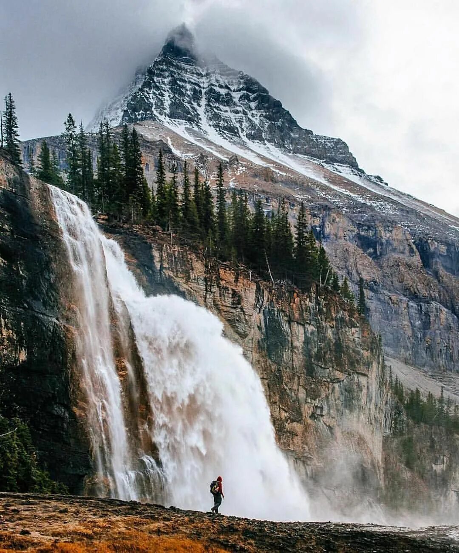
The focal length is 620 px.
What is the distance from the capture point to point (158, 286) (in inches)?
1914

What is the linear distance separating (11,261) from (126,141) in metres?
42.8

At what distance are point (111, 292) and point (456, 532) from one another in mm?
25039

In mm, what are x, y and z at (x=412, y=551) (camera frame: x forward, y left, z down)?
(24688, -7230, 10882)

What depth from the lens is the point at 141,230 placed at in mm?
50469

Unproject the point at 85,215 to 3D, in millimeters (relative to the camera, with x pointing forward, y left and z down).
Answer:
(41594, 9628, -4098)

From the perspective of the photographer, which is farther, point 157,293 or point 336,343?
point 336,343

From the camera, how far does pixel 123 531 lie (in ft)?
62.3

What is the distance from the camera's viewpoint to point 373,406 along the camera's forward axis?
7081cm

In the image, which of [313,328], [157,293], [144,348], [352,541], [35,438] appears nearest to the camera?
[352,541]

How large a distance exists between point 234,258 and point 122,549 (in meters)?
42.4

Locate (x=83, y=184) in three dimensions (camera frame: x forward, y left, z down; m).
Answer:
(62.88, 14.68, -9.24)

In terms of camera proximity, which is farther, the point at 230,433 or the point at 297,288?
the point at 297,288

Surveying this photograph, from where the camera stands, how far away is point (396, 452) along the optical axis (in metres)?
75.8

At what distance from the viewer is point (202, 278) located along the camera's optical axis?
5231cm

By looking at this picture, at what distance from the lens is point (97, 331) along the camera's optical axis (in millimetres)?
36781

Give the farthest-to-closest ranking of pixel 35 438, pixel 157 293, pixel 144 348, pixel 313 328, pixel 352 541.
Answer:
pixel 313 328, pixel 157 293, pixel 144 348, pixel 35 438, pixel 352 541

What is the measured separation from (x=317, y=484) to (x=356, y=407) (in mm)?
11741

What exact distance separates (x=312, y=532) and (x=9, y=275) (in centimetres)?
1927

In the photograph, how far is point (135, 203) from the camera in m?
57.1

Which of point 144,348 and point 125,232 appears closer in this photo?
point 144,348

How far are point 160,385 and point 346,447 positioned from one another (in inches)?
1162

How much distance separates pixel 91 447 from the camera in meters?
32.0
